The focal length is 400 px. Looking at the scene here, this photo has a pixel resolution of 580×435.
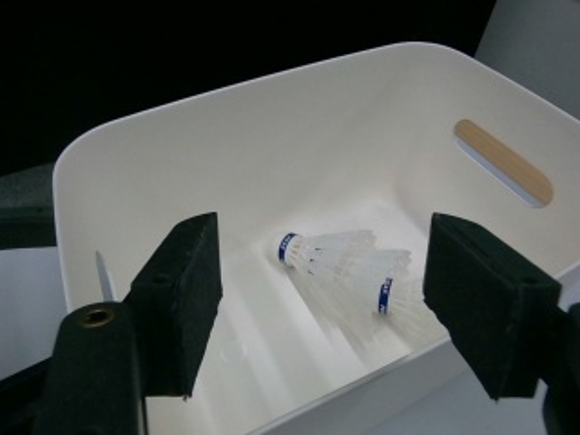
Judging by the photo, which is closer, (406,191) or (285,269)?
(285,269)

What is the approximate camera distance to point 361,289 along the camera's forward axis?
10.58 inches

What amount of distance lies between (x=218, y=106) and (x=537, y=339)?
0.209 metres

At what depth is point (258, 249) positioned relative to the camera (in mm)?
331

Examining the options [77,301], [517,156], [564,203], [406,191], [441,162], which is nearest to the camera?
[77,301]

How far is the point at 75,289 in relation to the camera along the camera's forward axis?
15.2 centimetres

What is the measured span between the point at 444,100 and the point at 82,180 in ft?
0.790

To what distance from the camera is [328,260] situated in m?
0.277

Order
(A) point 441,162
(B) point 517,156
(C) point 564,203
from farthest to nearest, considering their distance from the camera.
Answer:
(B) point 517,156 → (A) point 441,162 → (C) point 564,203

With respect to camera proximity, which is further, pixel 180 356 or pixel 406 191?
pixel 406 191

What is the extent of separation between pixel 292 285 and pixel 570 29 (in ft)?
4.385

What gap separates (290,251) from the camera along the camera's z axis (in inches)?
11.85

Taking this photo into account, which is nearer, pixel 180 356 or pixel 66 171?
pixel 180 356

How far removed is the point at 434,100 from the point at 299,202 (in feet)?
0.425

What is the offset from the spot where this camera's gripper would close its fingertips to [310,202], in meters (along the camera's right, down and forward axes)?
(0.009, -0.020, 0.227)

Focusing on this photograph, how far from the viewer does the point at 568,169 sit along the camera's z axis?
22.1cm

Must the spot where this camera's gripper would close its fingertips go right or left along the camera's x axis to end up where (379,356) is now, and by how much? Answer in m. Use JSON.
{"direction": "right", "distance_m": 0.052}

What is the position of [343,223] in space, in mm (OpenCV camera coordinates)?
(47, 6, 350)

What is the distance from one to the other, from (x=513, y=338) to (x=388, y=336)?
0.732ft

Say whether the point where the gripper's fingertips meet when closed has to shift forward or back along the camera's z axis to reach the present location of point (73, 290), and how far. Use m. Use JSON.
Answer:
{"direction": "forward", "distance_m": 0.037}

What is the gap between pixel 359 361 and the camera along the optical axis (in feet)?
0.873

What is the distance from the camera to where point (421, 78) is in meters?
0.282

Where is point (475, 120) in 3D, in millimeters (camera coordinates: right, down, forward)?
(126, -66, 265)

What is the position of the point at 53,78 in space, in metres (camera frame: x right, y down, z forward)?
(-0.512, -0.300, 0.845)

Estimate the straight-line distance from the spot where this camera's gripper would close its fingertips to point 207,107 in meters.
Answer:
0.151

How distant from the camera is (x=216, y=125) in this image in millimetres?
245

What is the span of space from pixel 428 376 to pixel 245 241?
18.7 centimetres
